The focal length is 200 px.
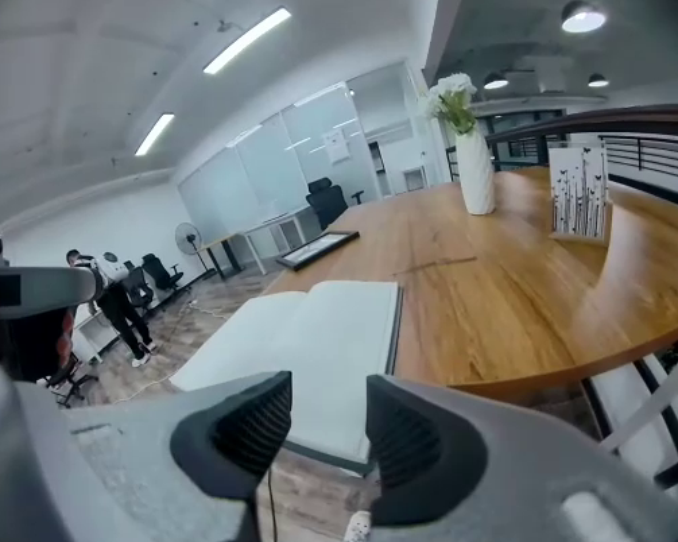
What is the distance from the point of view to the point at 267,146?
3.051 metres

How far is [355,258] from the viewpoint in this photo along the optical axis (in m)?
0.418

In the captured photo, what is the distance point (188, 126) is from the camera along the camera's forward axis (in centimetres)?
295.4

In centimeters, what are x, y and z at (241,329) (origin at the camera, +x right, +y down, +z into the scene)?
(-15.0, 9.1, 28.9)

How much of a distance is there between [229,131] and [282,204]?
6.365 feet

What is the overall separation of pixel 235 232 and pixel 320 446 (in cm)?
409.7

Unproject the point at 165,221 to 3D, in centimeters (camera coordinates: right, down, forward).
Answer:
(-386.4, -112.3, 361.5)

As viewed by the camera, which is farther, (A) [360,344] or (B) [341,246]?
(B) [341,246]

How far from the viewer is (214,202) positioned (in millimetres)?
3733

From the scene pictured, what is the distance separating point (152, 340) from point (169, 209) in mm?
3093

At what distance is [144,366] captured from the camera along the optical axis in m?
1.668

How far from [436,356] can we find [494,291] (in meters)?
0.110

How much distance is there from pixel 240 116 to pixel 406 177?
349.0 cm

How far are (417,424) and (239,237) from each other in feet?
14.691

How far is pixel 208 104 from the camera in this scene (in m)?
2.681

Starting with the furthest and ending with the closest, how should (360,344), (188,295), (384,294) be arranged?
(188,295)
(384,294)
(360,344)

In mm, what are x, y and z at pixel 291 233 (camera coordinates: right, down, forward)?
(-874, -694, 3696)

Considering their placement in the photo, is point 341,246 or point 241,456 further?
point 341,246

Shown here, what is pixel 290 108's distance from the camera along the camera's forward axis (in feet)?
8.870

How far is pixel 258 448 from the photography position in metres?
0.064

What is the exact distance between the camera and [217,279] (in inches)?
150.20

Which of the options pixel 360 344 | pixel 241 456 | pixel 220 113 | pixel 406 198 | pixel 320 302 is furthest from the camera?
pixel 220 113

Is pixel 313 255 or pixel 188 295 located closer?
pixel 313 255
